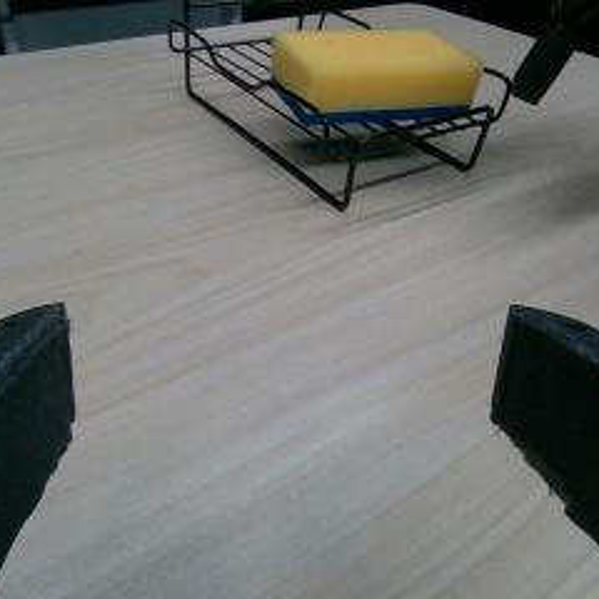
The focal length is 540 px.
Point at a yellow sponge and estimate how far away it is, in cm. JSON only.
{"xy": [368, 68], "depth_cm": 30.3}
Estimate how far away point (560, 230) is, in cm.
30.6
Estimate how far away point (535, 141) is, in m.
0.394
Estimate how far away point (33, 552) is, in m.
0.164
